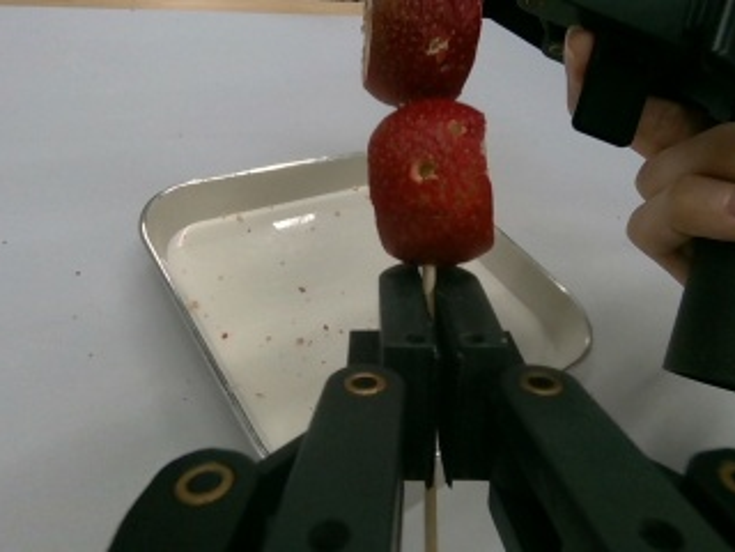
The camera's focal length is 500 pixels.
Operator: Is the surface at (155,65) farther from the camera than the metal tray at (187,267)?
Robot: Yes.
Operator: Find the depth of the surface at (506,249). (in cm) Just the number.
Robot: 24
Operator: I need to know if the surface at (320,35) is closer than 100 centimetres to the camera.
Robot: Yes.
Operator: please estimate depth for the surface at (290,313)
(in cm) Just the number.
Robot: 20
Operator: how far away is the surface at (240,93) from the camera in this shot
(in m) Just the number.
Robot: 0.32
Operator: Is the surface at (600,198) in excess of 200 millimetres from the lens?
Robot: Yes.
